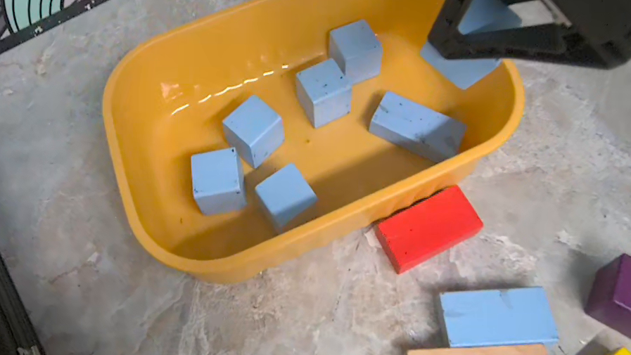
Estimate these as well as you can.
<question>In which direction, left or right, would the blue brick at pixel <217, 171> travel across the frame if it were taken away from the middle?</question>
<answer>Left</answer>
<question>Drag the blue brick at pixel <217, 171> horizontally toward the nearest side edge of the frame. Which of its sides is at the back, right or left?</question>
<answer>Right</answer>
